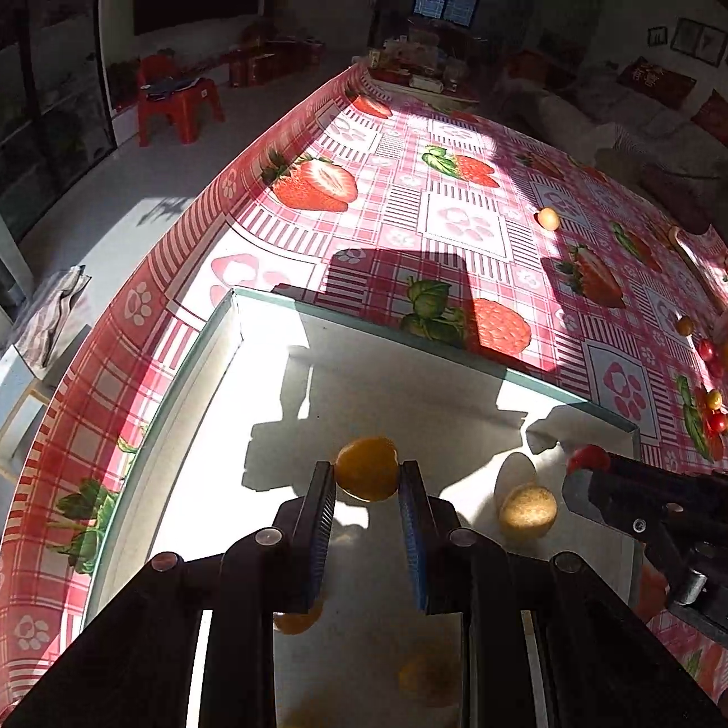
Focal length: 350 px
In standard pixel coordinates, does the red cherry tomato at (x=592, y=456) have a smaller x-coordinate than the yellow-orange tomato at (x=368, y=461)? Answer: no
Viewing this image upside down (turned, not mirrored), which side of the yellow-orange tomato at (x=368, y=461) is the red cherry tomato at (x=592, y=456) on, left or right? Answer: left
